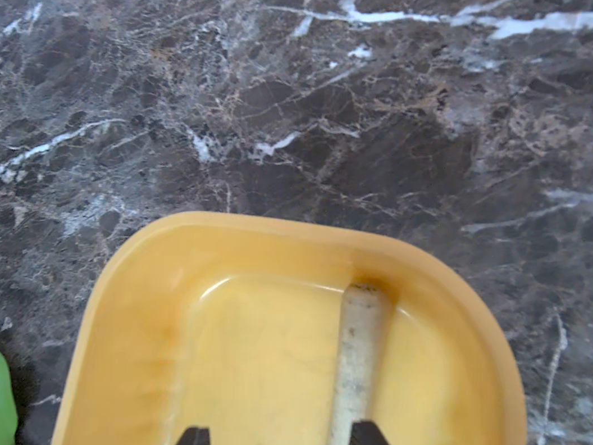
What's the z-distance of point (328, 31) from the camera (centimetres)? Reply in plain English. Its depth is about 23.1 cm.
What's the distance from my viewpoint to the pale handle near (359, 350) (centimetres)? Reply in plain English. Its depth is about 16.4 cm.
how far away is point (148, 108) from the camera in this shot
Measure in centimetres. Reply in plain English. 25.6 cm or so.
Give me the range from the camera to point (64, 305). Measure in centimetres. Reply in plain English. Estimated at 24.1 cm.
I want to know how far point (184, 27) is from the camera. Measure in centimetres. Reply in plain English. Roughly 26.4 cm from the viewpoint.
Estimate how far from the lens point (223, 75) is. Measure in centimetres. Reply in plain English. Roughly 24.5 cm from the viewpoint.
